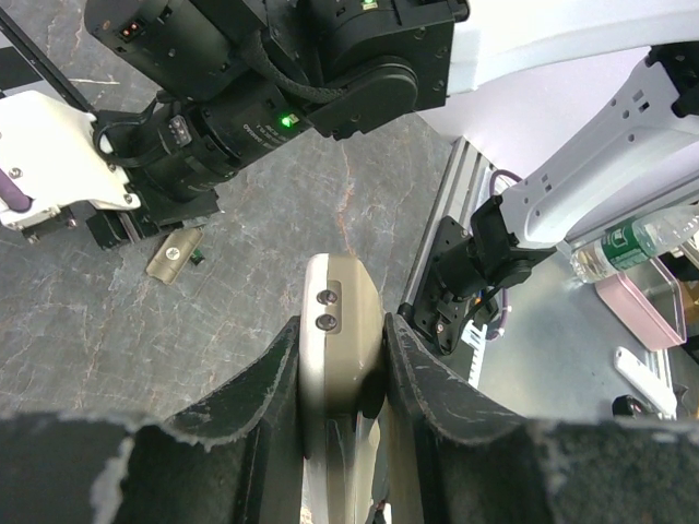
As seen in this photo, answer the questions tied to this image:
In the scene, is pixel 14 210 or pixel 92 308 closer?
pixel 14 210

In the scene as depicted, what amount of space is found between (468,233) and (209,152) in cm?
46.4

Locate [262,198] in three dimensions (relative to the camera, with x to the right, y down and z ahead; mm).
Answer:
(-90, -67, 494)

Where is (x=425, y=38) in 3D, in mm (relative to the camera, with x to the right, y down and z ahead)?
(36, -106, 223)

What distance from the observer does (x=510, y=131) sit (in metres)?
0.77

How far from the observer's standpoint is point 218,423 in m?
0.07

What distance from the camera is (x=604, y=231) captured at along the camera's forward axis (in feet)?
2.59

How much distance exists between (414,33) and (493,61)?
0.172ft

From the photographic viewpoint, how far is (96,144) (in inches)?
10.01

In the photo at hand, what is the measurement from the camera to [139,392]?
1.141 feet

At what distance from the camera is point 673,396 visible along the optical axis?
78.3 centimetres

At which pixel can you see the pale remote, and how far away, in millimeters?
(340, 338), 114 millimeters

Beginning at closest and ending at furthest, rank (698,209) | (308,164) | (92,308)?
(92,308), (308,164), (698,209)

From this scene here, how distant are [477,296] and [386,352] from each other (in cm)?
52.6

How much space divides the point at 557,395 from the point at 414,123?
0.45 meters

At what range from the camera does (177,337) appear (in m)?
0.38

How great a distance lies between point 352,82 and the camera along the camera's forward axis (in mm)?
230

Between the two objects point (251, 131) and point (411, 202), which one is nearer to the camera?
point (251, 131)
